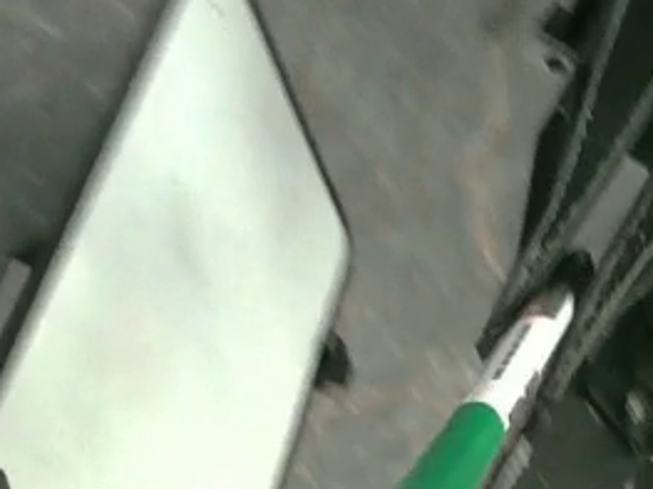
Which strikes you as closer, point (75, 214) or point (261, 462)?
point (75, 214)

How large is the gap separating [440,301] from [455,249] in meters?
0.04

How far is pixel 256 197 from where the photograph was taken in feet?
1.50

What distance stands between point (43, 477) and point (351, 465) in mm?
245

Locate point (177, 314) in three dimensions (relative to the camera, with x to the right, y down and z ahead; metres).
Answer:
(-0.055, 0.027, 0.400)

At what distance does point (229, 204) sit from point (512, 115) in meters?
0.32

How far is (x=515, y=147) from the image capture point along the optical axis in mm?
692

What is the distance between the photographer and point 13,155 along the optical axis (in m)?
0.51

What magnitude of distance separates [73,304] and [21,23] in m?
0.25

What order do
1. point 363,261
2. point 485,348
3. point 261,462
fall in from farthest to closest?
point 363,261 > point 261,462 > point 485,348

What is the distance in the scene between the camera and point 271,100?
0.47 meters

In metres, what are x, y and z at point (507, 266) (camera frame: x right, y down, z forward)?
(0.109, 0.015, 0.649)

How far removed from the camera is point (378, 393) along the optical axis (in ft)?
1.86

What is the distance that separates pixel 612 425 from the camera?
641 millimetres

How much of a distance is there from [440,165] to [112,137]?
0.33 meters

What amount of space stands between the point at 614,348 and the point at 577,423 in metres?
0.06

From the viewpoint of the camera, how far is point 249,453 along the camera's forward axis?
458 mm

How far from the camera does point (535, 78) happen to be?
2.391ft

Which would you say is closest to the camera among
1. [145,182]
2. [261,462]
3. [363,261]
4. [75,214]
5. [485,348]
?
[485,348]

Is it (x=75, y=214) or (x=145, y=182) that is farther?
(x=145, y=182)

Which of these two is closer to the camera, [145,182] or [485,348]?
[485,348]

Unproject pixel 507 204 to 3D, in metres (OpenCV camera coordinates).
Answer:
(0.112, -0.023, 0.670)

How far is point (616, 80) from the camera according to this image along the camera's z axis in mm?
251
